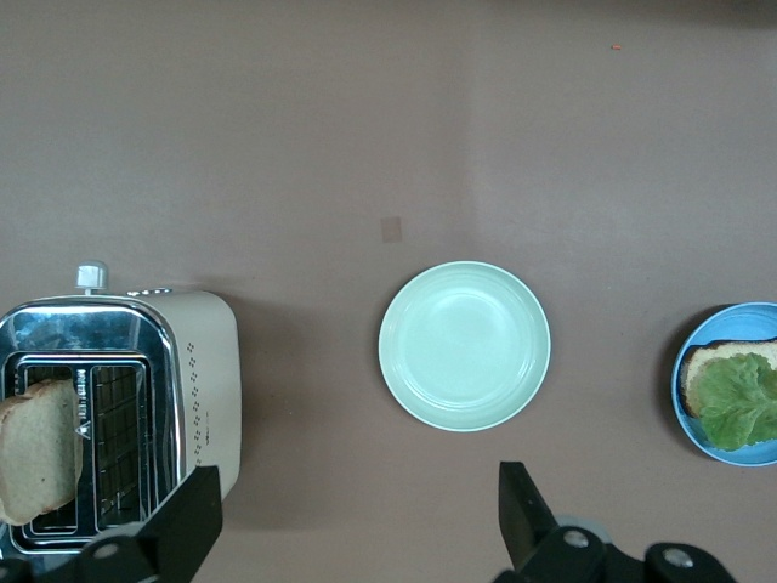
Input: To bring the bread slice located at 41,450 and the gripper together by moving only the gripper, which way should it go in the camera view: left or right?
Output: Left.
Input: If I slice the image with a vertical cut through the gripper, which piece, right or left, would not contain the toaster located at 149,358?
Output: Right.
